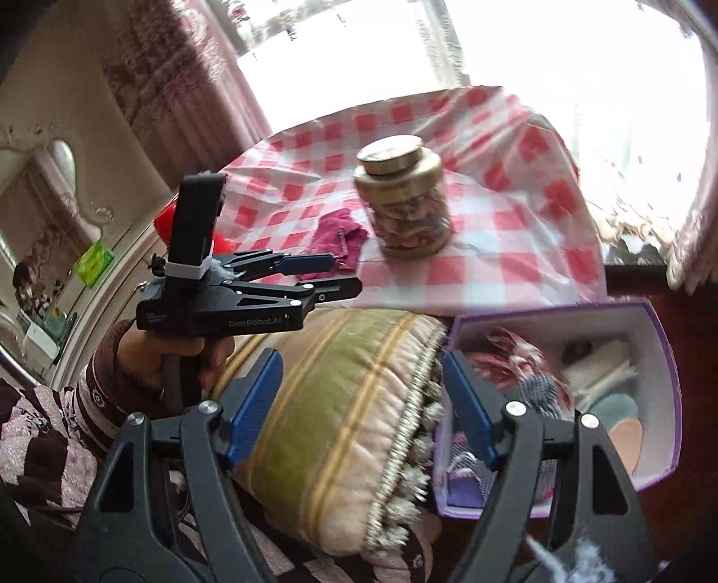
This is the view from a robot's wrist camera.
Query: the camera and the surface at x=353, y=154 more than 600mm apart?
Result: Yep.
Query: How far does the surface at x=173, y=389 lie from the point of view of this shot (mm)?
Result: Around 177mm.
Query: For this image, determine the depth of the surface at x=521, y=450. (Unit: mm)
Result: Around 56mm.
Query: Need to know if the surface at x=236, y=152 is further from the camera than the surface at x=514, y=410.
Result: Yep.
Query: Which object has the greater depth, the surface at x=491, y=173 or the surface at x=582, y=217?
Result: The surface at x=491, y=173.
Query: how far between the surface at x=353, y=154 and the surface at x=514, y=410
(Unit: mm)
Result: Around 766mm.
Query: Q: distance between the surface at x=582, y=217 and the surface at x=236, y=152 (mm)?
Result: Around 1004mm.
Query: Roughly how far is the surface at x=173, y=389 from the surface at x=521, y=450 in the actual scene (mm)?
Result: Around 238mm.
